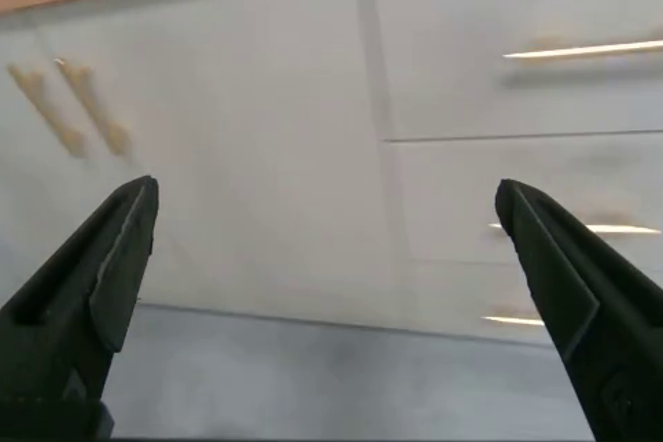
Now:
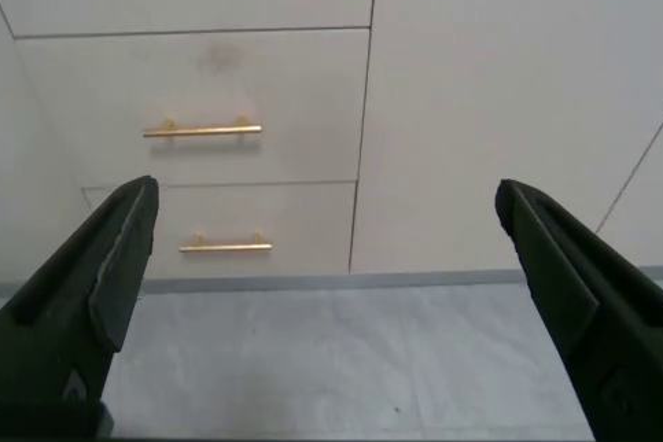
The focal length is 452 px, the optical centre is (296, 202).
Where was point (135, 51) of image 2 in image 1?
[507, 158]
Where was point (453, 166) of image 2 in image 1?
out of view
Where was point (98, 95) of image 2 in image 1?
[451, 193]
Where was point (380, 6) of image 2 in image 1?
out of view
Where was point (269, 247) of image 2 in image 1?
hidden
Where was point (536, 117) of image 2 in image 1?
out of view
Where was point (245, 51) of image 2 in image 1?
[634, 157]
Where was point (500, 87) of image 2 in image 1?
out of view
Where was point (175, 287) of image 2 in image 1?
[447, 339]
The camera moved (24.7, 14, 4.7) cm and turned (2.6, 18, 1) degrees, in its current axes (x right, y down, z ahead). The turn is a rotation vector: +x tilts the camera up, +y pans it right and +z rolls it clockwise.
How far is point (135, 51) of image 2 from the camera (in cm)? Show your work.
Match in image 1: (507, 158)
Lens distortion: small
With the camera's turn undone = (507, 158) rotated by (-2.6, -18, -1) degrees = (351, 180)
Disparity in x = 351 - 135 = 216 px
Pixels from centre = 351 - 296 = 55 px
Depth = (focal length × move right - pixels from centre × move ahead) / disparity = (452 × 24.7 - 55 × 4.7) / 216 = (11164.4 - 258.5) / 216 = 10905.9 / 216 = 50.5 cm
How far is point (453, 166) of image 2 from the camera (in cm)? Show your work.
Match in image 1: out of view, so can't triangulate
Depth by eye ≈ 61.8 cm
